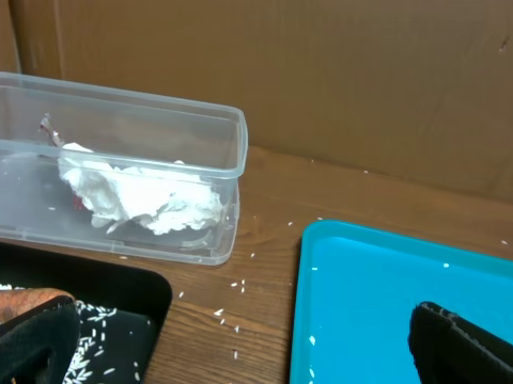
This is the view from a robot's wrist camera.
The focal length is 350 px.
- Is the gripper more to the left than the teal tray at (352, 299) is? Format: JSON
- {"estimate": true}
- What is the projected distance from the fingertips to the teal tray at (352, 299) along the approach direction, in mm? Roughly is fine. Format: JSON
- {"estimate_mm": 183}
